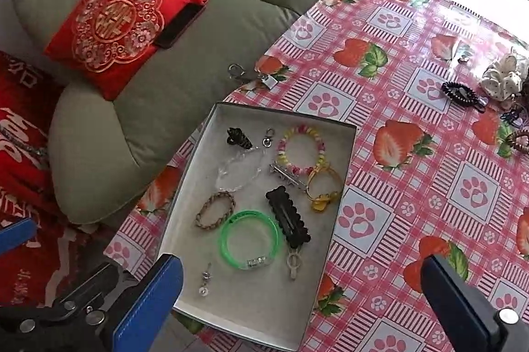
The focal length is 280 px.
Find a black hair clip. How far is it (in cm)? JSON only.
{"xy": [286, 214], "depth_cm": 35.6}
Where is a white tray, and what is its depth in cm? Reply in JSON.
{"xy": [258, 305], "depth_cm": 32.5}
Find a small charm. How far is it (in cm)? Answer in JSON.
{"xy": [238, 137], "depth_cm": 38.6}
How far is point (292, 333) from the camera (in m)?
0.308
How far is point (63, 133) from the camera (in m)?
0.550
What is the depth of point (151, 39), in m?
0.640
